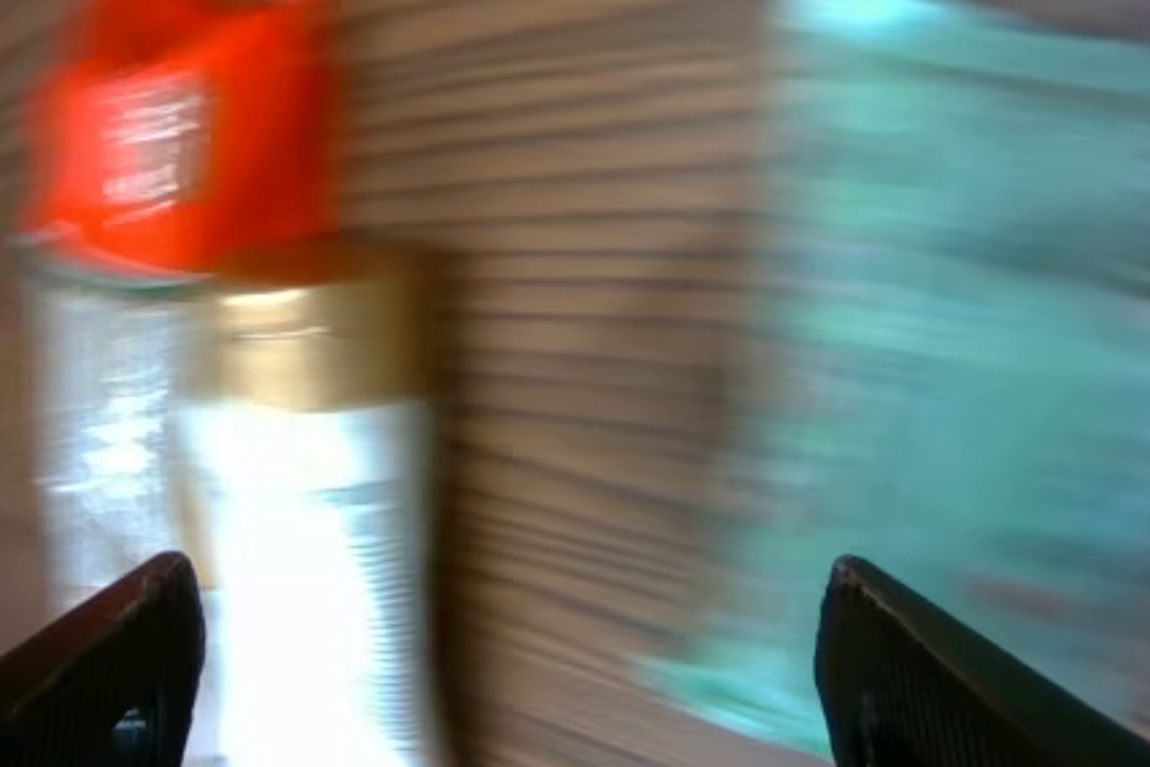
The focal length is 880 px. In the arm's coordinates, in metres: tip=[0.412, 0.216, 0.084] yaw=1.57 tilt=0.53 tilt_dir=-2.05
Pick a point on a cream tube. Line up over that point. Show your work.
Cream tube: at (306, 438)
Spot straight below the gripper: (722, 379)
Offset right in the image ~ -0.069 m
Offset up in the image ~ -0.010 m
Image right, in the arm's axes = (cos(yaw), sin(yaw)) = (cos(1.57), sin(1.57)) = (0.001, 1.000)
Image up, in the arm's axes = (-sin(yaw), cos(yaw)) = (-1.000, 0.001)
Move = offset right * image right + offset up * image up = -0.069 * (0.001, 1.000) + (-0.010) * (-1.000, 0.001) = (0.010, -0.069) m
Goal = tip + move = (0.412, 0.216) + (0.010, -0.069) = (0.422, 0.147) m
Length of the move = sqrt(0.010**2 + (-0.069)**2) = 0.070 m
Lined up to begin with (within 0.02 m)? 0.070 >= 0.02, so no
